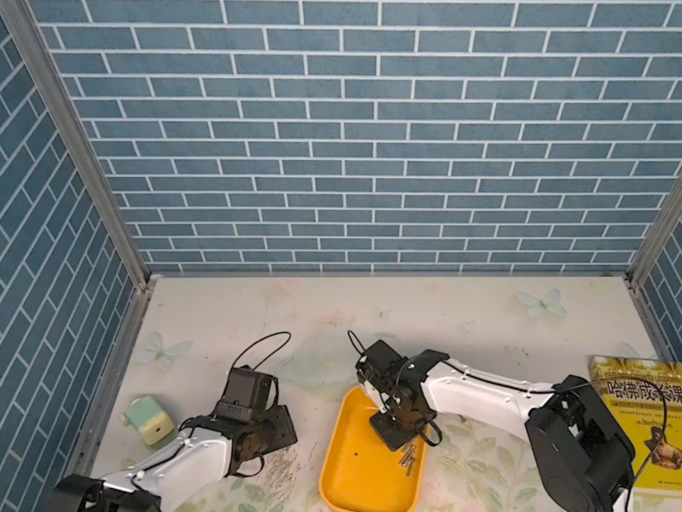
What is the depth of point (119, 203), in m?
1.113
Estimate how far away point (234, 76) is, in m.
0.911
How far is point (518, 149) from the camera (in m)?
1.022
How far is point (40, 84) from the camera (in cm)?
88.4
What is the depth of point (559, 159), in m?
1.039
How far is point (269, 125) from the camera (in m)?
0.981
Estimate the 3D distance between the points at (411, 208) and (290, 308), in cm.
34.4
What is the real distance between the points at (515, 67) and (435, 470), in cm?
71.5
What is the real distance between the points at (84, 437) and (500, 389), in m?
0.829
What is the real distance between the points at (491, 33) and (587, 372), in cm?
66.2
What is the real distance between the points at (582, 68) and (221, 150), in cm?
67.8
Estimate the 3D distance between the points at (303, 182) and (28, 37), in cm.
50.3
